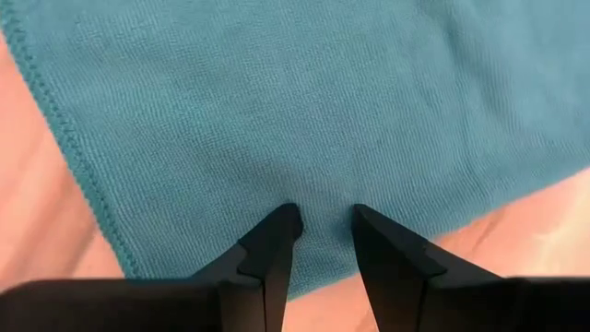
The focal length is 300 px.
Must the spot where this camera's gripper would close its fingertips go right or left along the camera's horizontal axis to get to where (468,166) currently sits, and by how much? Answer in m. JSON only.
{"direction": "right", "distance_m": 0.058}

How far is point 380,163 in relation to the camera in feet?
0.378

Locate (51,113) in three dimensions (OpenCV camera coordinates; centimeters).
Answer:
(-7.9, -1.8, 9.5)

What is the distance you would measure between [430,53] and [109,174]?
0.126 meters

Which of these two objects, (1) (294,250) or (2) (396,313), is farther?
(1) (294,250)

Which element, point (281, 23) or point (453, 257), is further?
point (281, 23)

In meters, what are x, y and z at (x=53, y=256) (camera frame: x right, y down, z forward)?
(-0.082, 0.030, 0.100)

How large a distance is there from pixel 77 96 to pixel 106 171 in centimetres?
2.7

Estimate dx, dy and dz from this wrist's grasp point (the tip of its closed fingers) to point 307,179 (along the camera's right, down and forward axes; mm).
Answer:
(-6, -15, 1)

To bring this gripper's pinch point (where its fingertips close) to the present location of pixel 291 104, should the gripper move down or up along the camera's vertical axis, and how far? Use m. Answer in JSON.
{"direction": "up", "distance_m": 0.043}

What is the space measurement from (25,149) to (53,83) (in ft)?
0.076

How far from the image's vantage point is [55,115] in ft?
0.311

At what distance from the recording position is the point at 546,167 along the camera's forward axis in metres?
0.121

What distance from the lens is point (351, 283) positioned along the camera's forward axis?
0.116 m

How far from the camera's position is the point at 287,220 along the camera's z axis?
9.1 cm

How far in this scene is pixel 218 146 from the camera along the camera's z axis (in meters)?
0.104

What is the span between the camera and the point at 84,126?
0.318 feet

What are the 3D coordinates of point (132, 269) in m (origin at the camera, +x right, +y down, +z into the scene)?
(-0.055, 0.034, 0.099)

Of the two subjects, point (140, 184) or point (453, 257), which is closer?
point (453, 257)

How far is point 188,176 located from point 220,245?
0.027 metres

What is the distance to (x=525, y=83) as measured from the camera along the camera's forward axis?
4.75 inches

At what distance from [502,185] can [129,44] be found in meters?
0.149

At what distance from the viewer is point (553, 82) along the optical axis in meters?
0.122

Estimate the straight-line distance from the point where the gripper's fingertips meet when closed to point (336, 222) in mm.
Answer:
6

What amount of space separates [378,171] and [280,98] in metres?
0.046
